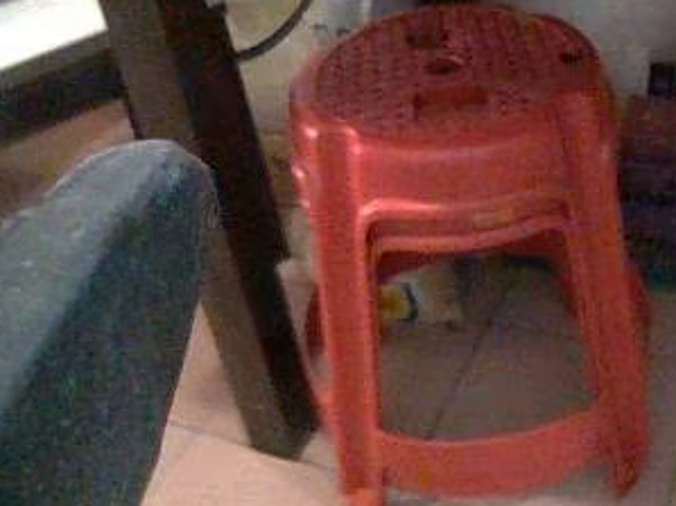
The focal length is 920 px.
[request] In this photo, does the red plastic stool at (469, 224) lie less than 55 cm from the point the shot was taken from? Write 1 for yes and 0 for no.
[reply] 0
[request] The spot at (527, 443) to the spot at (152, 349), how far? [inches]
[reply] approximately 33.1 in
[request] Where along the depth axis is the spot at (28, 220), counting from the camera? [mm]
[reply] approximately 80 mm
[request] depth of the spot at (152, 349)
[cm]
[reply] approximately 8.7 cm
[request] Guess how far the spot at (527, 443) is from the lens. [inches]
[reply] approximately 34.9 in
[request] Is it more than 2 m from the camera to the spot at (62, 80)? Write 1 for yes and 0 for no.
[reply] 0
